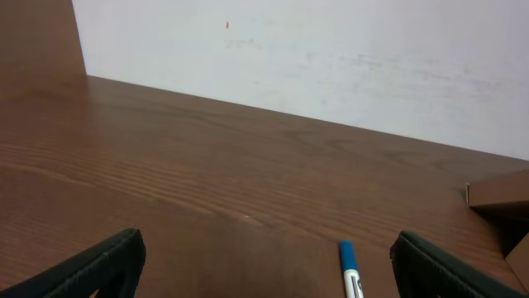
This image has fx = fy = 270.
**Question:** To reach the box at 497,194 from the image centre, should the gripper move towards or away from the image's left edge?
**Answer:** away from

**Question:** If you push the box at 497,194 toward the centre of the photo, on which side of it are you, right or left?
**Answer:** right

